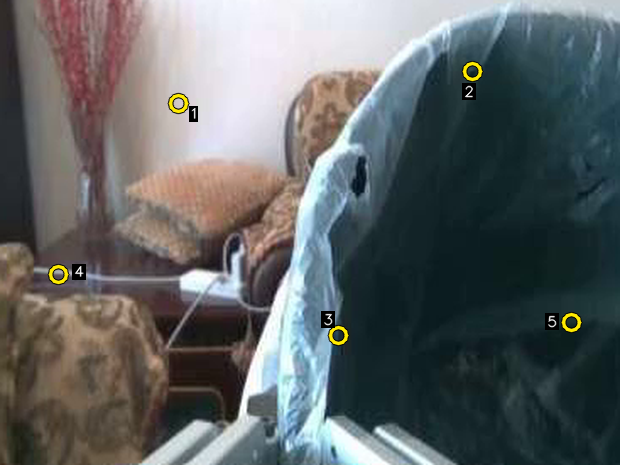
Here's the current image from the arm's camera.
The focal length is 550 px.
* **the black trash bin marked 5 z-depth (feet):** 0.9
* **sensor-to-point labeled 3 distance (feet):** 0.6
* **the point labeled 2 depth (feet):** 0.8
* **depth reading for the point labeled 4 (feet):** 5.4
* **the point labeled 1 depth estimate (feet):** 7.1
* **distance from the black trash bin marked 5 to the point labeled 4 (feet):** 5.4
